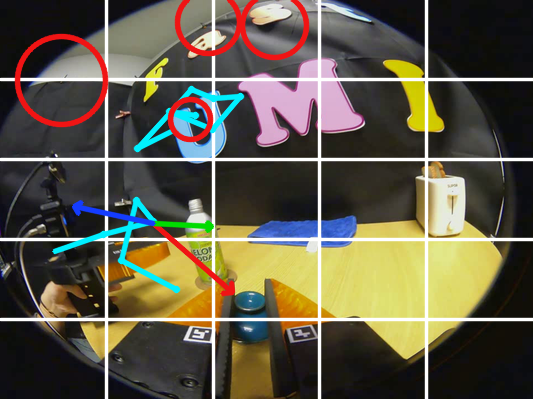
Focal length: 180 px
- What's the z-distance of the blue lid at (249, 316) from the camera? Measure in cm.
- Maybe 9.3 cm.
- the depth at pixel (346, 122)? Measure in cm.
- It's 47.6 cm away.
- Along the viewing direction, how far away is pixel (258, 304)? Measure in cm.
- 10.0 cm.
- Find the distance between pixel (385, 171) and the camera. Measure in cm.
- Its depth is about 47.7 cm.
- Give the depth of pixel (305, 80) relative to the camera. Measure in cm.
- Maybe 46.9 cm.
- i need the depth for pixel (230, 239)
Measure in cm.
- Close to 68.2 cm.
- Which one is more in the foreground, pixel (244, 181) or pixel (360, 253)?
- Pixel (360, 253).
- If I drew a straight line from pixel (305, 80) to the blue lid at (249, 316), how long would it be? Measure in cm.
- They're about 68.7 cm apart.
